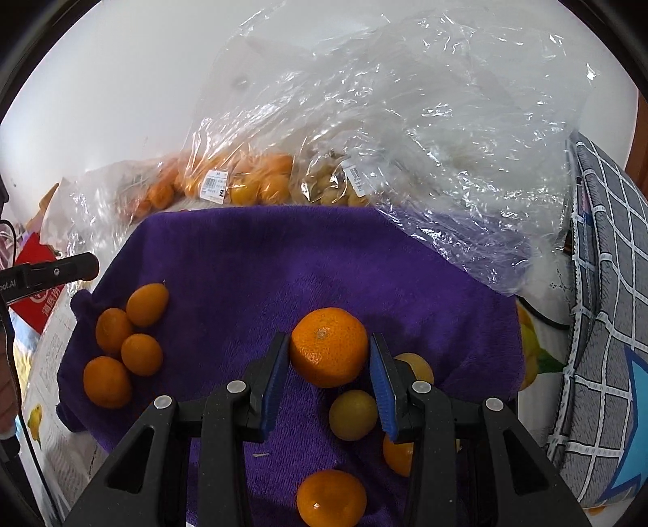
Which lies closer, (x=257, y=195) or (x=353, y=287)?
(x=353, y=287)

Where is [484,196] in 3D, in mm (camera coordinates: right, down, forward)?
(105, -54, 140)

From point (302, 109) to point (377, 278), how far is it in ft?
0.651

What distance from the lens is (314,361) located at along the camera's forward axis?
0.106 metres

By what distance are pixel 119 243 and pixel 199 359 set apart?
25.2 centimetres

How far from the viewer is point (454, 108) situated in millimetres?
133

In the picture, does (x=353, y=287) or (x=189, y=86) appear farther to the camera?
(x=189, y=86)

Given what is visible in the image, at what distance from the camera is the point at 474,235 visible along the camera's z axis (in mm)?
133

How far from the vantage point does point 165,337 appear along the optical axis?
0.160 metres

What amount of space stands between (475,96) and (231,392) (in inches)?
8.24

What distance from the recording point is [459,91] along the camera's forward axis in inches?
4.70

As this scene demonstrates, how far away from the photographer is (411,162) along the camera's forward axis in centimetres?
16.4

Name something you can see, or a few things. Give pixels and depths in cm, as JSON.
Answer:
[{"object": "big orange", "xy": [329, 346], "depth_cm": 10.7}]

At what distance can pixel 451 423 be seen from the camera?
57mm

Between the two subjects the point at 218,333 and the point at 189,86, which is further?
the point at 189,86

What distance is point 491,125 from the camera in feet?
0.387

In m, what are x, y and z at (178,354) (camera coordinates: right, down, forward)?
(-0.109, 0.057, 0.151)

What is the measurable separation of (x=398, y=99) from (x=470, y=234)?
12.2 centimetres
